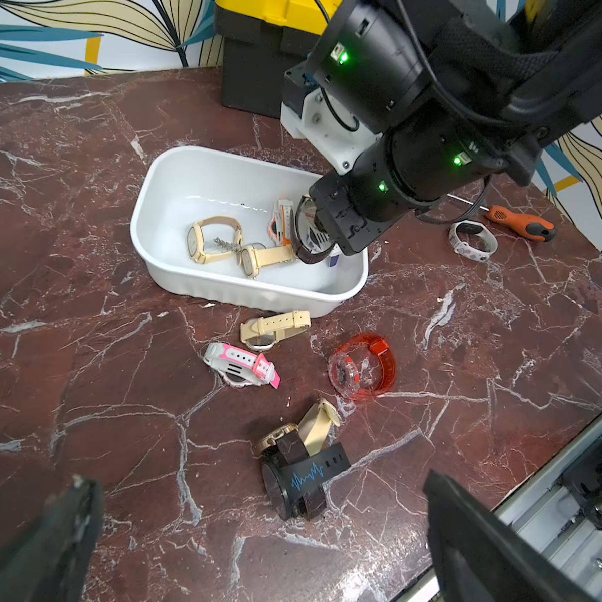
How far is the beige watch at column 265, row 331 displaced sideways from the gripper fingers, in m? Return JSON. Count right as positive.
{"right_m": 0.003}

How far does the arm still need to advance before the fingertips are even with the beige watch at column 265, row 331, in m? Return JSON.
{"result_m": 0.228}

